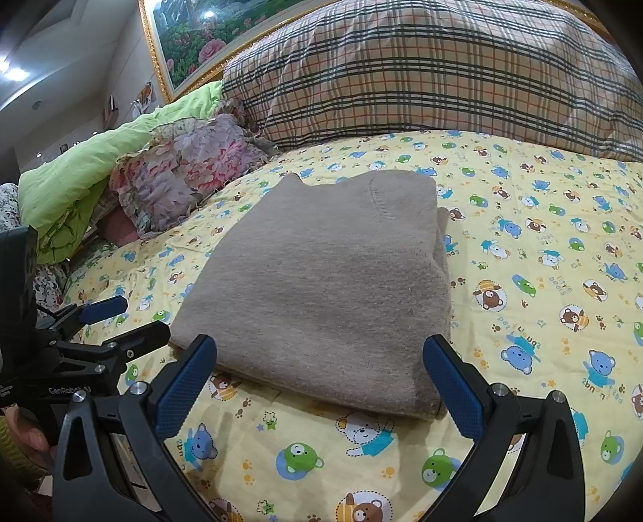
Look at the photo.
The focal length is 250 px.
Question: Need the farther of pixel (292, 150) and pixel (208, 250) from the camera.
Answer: pixel (292, 150)

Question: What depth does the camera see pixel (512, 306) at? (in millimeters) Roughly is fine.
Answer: 165mm

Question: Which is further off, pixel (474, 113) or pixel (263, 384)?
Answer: pixel (474, 113)

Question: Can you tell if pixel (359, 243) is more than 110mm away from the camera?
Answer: yes

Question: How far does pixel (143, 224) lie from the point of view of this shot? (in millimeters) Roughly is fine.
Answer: 514mm

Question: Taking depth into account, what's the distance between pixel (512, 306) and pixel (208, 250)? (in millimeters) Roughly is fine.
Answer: 407mm

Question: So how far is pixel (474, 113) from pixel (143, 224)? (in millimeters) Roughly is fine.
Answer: 807mm

